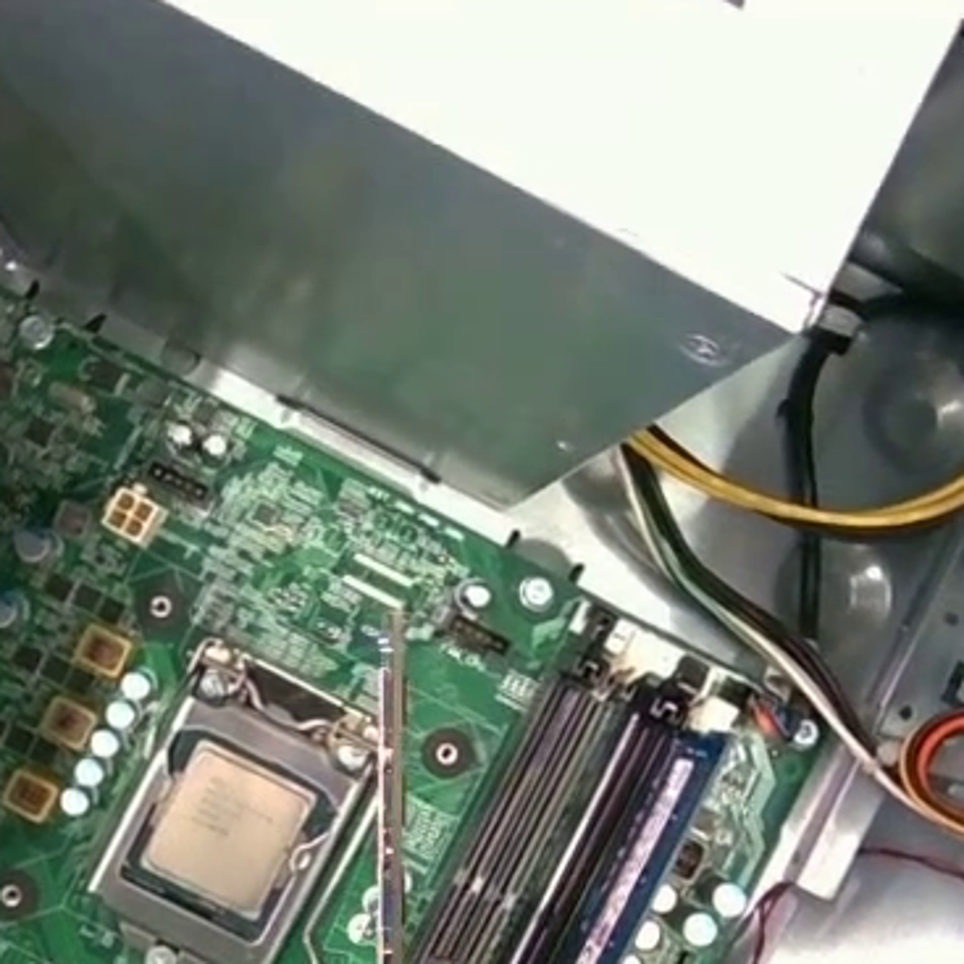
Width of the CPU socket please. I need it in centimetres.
about 4.5cm
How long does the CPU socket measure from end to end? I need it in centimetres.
about 6.7cm
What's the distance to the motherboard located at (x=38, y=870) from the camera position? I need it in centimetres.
about 24.1cm
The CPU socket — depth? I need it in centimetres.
about 23.9cm
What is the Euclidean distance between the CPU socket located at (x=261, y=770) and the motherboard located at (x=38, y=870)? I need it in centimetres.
about 5.7cm
